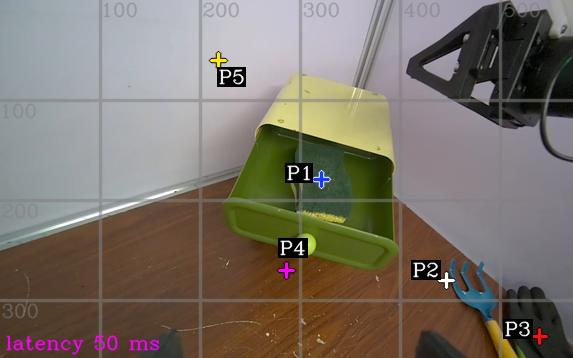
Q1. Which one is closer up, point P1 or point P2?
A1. Point P1.

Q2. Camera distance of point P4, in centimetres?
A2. 42.6cm.

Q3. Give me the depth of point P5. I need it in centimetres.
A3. 45.8cm.

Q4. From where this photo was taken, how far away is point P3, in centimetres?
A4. 38.2cm.

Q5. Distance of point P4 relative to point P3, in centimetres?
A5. 45.2cm.

